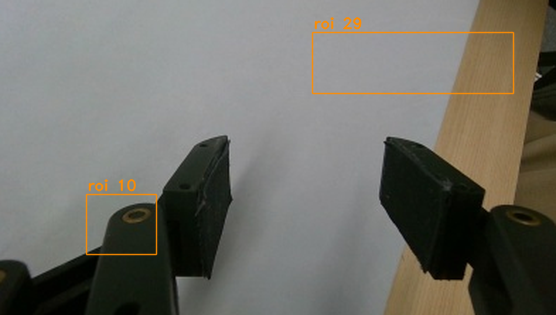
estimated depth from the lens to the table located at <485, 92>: 22.1 centimetres
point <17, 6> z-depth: 14.6 centimetres
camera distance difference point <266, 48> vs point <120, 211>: 10.3 centimetres
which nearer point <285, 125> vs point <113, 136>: point <113, 136>
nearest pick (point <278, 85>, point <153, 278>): point <153, 278>
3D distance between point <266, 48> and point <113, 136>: 9.3 centimetres
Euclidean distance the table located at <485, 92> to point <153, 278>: 25.0 centimetres
